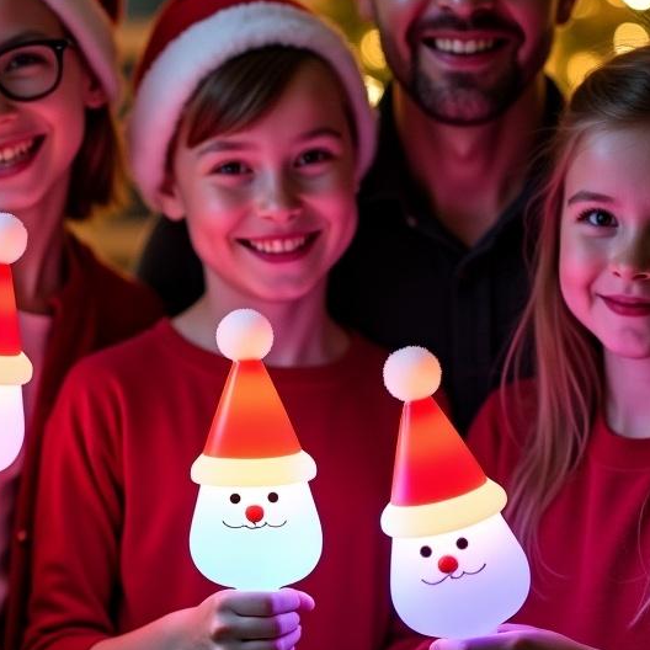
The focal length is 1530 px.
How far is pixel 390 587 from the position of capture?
167 centimetres

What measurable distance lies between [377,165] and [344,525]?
28.1 inches

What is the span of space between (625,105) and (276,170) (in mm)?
443

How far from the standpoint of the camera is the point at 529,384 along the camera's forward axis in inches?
79.5

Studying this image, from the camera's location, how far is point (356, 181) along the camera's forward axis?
2.09 metres

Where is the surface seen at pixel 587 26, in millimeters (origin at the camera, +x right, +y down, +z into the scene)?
(637, -726, 3753)

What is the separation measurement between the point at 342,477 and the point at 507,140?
743 mm

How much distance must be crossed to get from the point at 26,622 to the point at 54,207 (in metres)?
0.59

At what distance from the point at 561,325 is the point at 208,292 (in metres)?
0.48

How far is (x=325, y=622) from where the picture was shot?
188 cm

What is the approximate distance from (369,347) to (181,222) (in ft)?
1.62

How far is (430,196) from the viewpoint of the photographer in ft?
7.98

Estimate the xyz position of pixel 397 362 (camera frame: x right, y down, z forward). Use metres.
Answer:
(0.07, 0.04, 1.54)

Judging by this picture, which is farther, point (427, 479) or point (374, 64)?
point (374, 64)

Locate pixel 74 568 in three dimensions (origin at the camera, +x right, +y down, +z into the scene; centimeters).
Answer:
(-31, 30, 188)

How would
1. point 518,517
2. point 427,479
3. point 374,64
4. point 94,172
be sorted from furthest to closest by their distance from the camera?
1. point 374,64
2. point 94,172
3. point 518,517
4. point 427,479

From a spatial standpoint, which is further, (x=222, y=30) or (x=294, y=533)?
(x=222, y=30)

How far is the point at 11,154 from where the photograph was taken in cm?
203

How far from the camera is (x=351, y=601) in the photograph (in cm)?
190

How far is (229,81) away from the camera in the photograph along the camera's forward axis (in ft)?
6.66

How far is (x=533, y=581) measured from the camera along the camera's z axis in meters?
1.84

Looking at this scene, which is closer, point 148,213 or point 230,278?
point 230,278

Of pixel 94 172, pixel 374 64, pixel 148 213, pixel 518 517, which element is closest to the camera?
pixel 518 517
